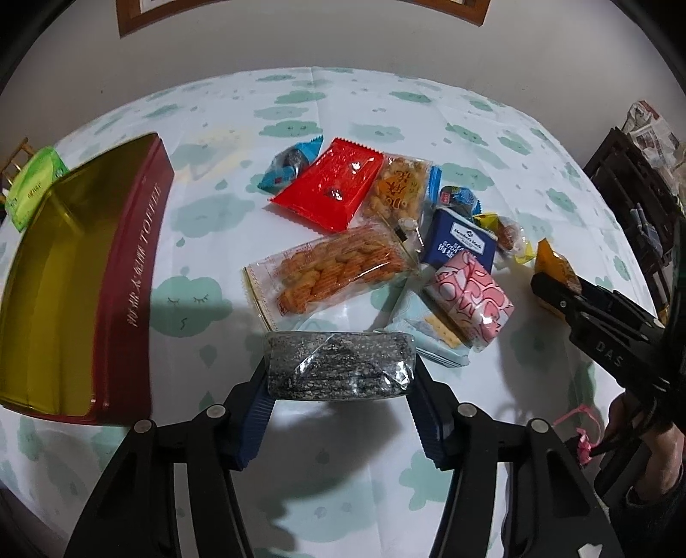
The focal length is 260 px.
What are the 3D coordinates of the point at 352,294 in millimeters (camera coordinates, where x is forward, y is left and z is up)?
(156, -6, -2)

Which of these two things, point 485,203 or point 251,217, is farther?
point 485,203

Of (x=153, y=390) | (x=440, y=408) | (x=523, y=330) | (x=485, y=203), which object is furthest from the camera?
(x=485, y=203)

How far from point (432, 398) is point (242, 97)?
417 millimetres

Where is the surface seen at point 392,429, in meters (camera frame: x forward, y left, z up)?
(0.130, -0.028, -0.076)

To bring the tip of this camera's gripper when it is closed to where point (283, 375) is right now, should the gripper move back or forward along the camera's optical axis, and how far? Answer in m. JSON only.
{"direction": "back", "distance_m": 0.032}

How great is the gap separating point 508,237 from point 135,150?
1.044ft

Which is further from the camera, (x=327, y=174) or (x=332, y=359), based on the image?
(x=327, y=174)

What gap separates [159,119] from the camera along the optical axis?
0.854 ft

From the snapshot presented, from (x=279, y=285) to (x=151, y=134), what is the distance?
19.2cm

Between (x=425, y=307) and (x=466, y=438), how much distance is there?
88mm

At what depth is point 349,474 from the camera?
0.12 m

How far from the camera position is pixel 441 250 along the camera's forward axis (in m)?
0.17

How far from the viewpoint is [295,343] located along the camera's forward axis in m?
0.10

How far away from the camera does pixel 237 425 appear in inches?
2.78

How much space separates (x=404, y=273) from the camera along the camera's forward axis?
155 millimetres

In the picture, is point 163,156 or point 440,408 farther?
point 163,156

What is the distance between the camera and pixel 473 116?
1.103ft

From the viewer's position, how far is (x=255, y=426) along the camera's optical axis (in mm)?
79

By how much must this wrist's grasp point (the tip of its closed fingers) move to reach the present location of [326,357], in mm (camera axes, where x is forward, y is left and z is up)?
(-29, 6, 9)

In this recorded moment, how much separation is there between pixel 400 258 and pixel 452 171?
0.16 m

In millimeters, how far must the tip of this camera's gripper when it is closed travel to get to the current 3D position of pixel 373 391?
36

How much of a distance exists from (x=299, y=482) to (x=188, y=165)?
0.915ft

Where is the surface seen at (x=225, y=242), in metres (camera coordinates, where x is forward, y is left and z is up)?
(0.173, 0.082, 0.035)

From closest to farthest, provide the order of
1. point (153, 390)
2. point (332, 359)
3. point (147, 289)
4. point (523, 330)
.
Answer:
1. point (332, 359)
2. point (153, 390)
3. point (147, 289)
4. point (523, 330)

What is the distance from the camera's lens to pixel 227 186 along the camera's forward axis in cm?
19.8

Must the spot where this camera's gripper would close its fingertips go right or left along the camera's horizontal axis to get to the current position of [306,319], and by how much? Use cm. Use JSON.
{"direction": "left", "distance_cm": 2.0}
